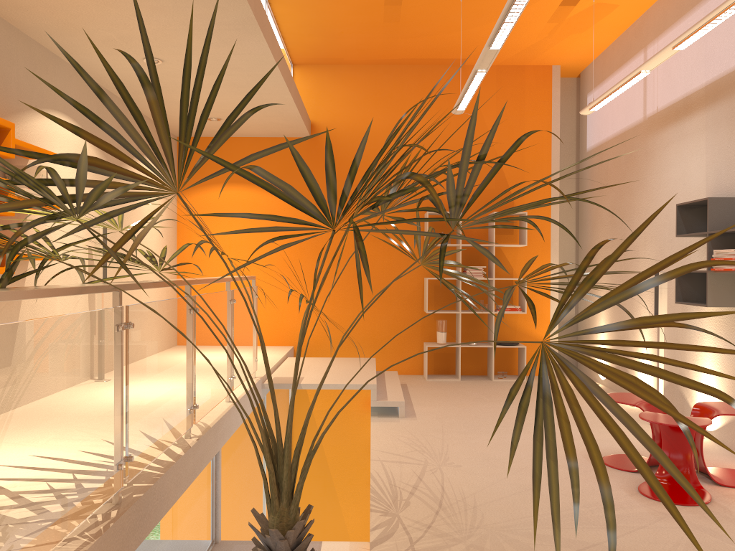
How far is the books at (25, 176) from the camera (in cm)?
419.9
